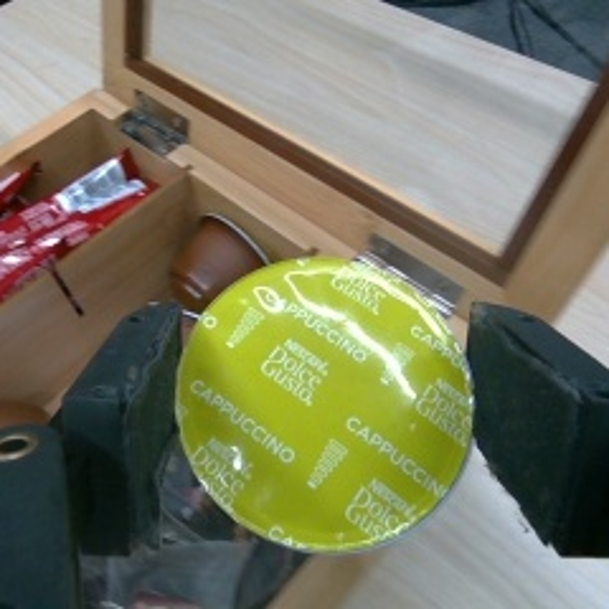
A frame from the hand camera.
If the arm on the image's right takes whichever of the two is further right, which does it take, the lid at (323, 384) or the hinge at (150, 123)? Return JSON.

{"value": "the lid"}

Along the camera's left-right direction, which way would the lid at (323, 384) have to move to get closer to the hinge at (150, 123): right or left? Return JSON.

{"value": "left"}

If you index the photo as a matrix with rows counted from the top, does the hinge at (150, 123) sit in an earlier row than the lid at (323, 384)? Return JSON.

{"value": "yes"}

